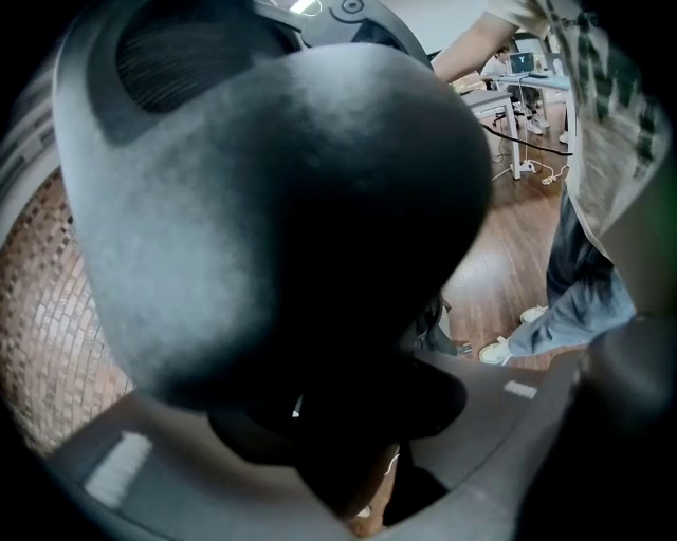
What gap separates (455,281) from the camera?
84.7 centimetres
